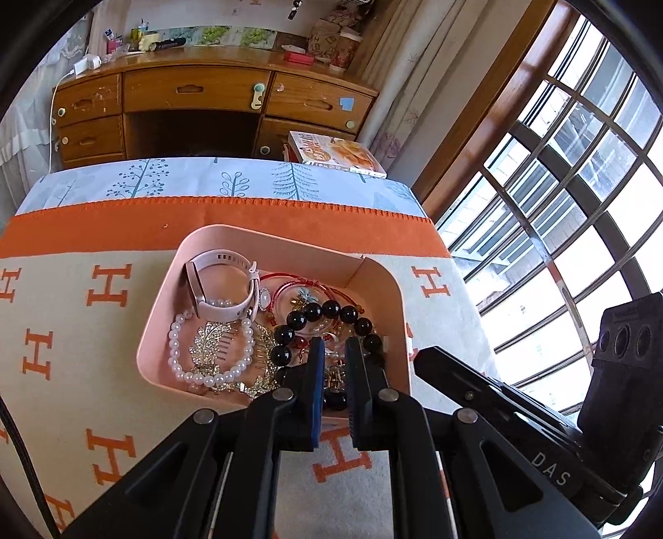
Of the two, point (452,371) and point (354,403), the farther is point (452,371).
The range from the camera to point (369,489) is 149 mm.
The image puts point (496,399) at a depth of 89 mm.
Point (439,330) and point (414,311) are 38 mm apart.
